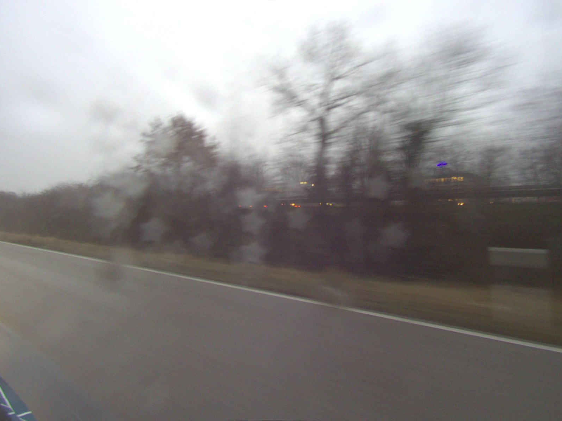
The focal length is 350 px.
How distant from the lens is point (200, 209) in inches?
649

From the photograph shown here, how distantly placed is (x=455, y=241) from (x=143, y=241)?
14753 mm

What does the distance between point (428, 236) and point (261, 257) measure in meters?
6.22

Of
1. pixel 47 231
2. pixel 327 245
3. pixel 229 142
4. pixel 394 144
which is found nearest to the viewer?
pixel 394 144

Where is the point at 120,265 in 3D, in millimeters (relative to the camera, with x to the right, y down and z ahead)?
(-4871, 1615, 10540)

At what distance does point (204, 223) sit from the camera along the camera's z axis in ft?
49.9

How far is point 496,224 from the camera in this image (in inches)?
324

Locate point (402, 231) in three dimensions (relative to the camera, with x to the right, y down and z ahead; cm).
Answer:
(324, 54, 941)

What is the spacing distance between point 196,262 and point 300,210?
14.4 ft

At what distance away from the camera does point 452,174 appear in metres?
9.02

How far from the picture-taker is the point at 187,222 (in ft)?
61.2

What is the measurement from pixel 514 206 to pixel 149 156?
16921 millimetres

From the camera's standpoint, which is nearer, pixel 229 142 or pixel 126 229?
pixel 229 142

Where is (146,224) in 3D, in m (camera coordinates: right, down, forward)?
(-7.16, 0.69, 18.52)

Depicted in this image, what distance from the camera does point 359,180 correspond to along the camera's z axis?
11058 millimetres

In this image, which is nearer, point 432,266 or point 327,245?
point 432,266

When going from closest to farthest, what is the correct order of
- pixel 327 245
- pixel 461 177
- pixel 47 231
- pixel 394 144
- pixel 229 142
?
pixel 461 177 < pixel 394 144 < pixel 327 245 < pixel 229 142 < pixel 47 231

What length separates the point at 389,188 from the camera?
983cm

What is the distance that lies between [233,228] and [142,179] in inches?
323

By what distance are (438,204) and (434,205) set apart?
1.50ft

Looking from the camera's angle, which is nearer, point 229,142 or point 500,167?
point 500,167

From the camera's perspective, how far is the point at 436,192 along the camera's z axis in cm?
917

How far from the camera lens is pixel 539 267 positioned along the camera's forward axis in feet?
25.3
